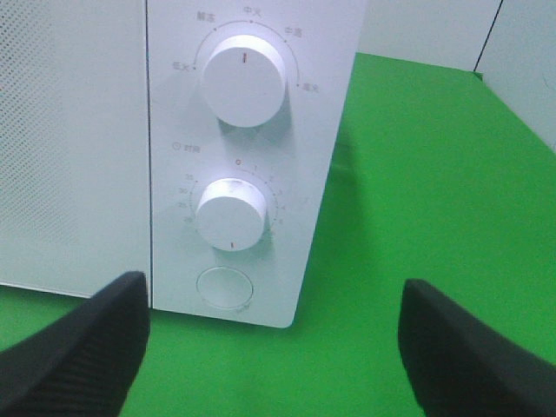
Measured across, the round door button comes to 0.034 m.
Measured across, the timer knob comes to 0.035 m.
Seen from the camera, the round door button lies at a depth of 0.263 m.
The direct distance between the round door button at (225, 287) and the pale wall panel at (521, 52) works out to 0.736 m.
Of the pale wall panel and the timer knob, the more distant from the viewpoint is the pale wall panel.
